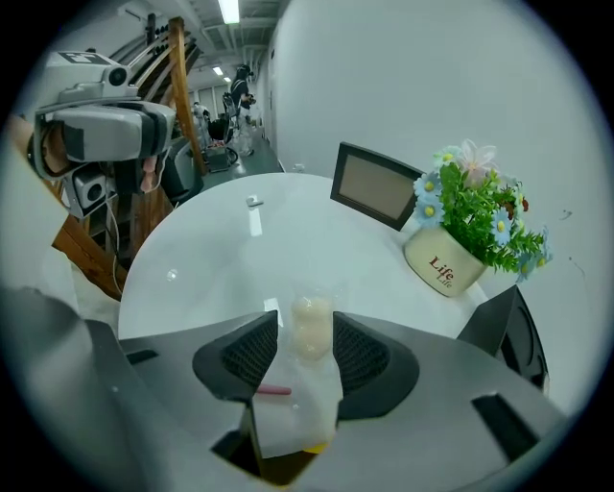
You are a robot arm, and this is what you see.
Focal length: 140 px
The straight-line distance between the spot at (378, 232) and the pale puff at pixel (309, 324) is 18.9 centimetres.
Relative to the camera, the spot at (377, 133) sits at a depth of 36.8 centimetres.
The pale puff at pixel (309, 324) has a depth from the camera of 14.4 centimetres.
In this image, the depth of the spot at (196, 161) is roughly 166.4 centimetres.
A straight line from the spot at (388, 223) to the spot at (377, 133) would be 34.7 centimetres long.
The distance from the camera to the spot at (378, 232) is 23.8 centimetres.
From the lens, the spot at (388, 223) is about 24.8 centimetres away.
